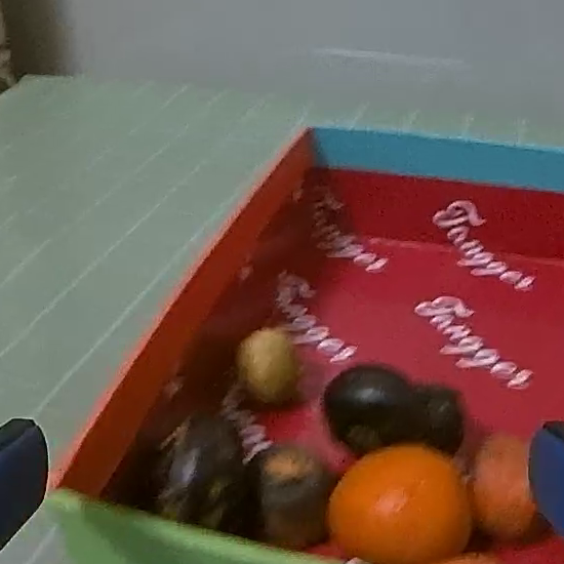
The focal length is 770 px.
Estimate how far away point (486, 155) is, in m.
0.340
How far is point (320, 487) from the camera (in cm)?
21.1
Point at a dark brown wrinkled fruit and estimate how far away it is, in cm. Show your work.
Pixel: (202, 486)
Edges: (155, 470), (246, 474)
Size in pixels = sqrt((246 - 155)^2 + (474 - 470)^2) = 91 px
Real size ≈ 2.4 cm
Distance from the camera = focal length * real size / size in pixels = 770 * 2.4 / 91 = 20.3 cm
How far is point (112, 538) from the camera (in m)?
0.163
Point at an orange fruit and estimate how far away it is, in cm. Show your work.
Pixel: (402, 510)
Edges: (329, 529), (466, 488)
Size in pixels = sqrt((466 - 329)^2 + (529 - 488)^2) = 143 px
Real size ≈ 3.8 cm
Distance from the camera = focal length * real size / size in pixels = 770 * 3.8 / 143 = 20.5 cm
